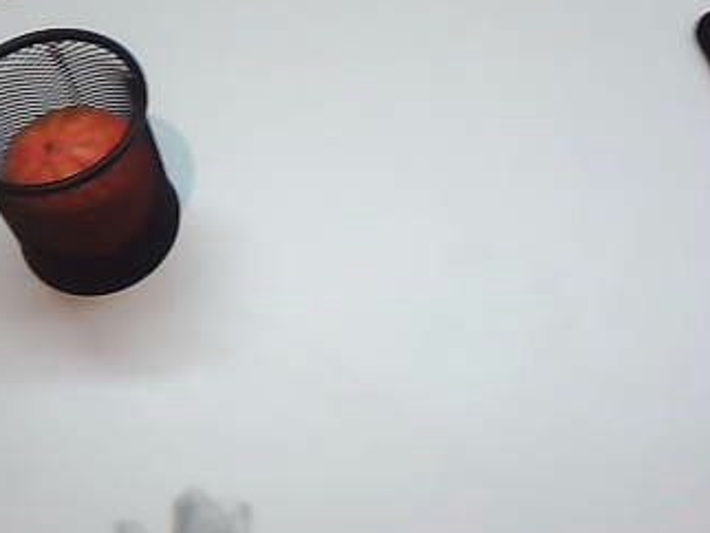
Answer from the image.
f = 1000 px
Quick one: depth of pixel (x=506, y=287)?
19.0 in
Looking at this photo, would you say pixel (x=700, y=386) is nearer to the camera than pixel (x=569, y=60)? (yes/no)
yes
depth of pixel (x=117, y=157)
16.3 in
Any idea how far pixel (x=283, y=157) is from pixel (x=80, y=181)?
5.6 in
Identify whichever of pixel (x=329, y=269) and pixel (x=80, y=181) lies farther from the camera.
pixel (x=329, y=269)
Pixel (x=283, y=157) — depth?
20.7 in
